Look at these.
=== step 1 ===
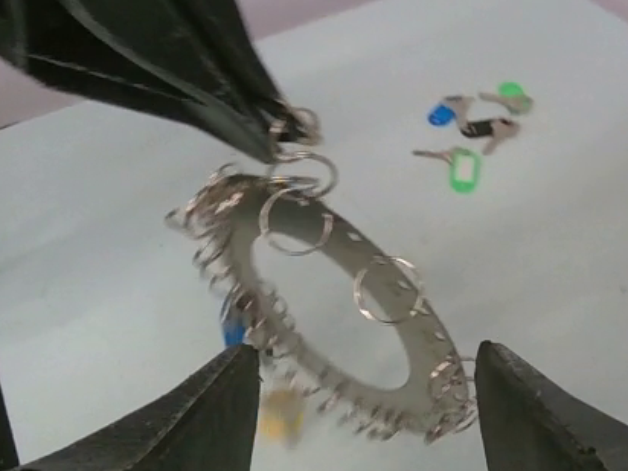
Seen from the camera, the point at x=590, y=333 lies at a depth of 44.7 cm.
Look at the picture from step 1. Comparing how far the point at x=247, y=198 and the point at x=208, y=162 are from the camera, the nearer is the point at x=247, y=198.
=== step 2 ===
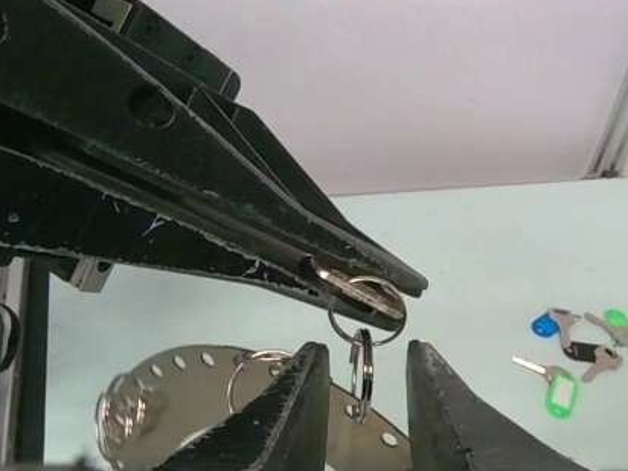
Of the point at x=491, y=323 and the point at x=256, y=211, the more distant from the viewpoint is the point at x=491, y=323.
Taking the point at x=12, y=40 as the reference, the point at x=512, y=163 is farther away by 74.7 cm.
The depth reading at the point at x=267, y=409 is 10.1 cm.
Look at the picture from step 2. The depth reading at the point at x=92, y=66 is 12.8 cm.
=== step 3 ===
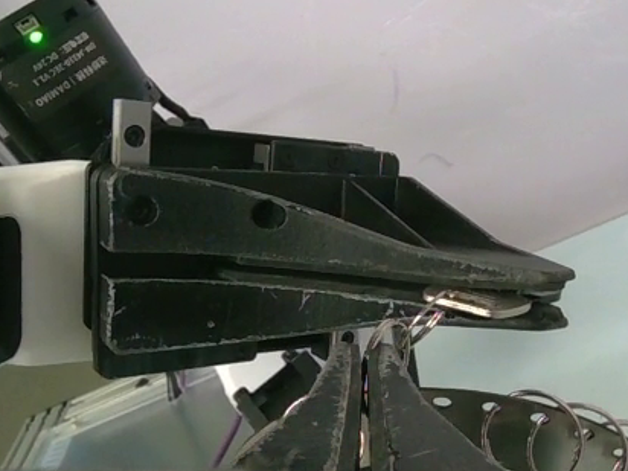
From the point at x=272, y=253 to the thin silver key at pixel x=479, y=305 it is 5.6 cm.
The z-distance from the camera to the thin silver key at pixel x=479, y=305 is 16.5 cm.
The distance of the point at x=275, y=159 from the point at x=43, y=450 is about 82.5 cm.
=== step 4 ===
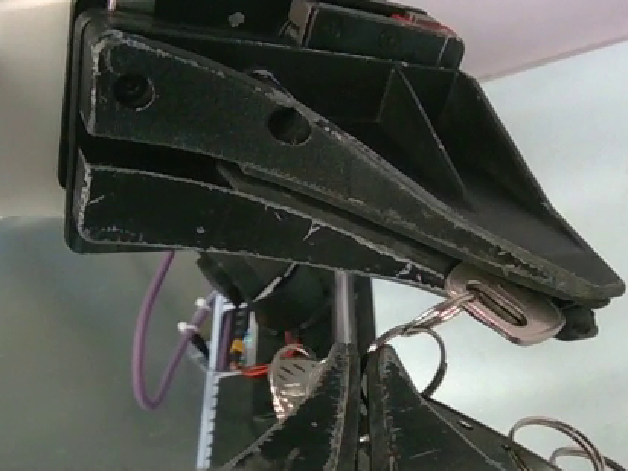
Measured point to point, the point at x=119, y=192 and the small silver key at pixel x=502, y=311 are 9.0 cm apart.
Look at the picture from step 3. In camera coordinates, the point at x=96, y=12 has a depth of 25.5 cm.
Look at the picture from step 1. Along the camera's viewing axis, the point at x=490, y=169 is 57.3 cm out.
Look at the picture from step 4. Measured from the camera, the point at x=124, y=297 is 67.7 cm away.
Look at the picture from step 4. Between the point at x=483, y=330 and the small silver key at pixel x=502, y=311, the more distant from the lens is the point at x=483, y=330.
